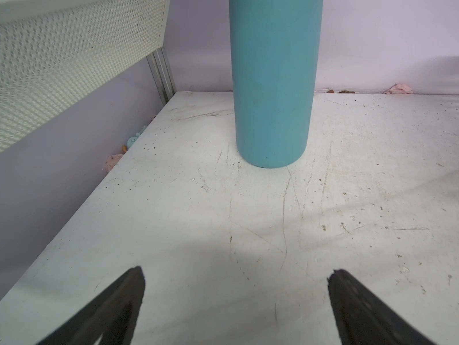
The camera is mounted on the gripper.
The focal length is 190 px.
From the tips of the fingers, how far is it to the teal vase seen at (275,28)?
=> Measured at the fingertips, my distance to the teal vase seen at (275,28) is 0.172 m.
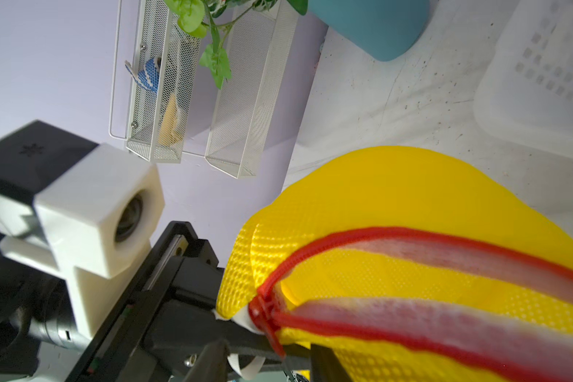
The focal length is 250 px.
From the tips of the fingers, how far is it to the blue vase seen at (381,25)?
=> Measured at the fingertips, my distance to the blue vase seen at (381,25) is 0.442 m.
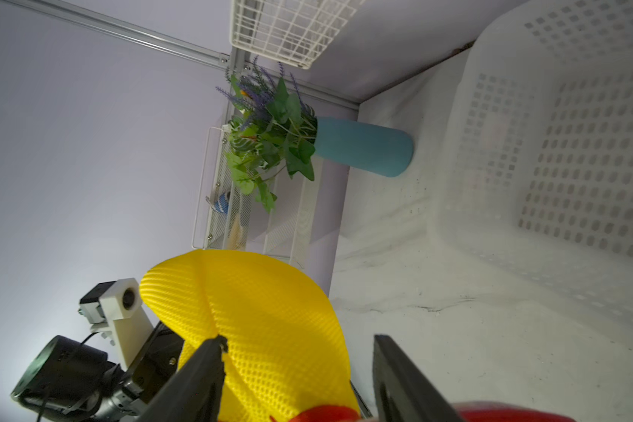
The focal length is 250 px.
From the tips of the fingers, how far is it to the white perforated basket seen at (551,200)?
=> Measured at the fingertips, my distance to the white perforated basket seen at (551,200) is 0.374 m.
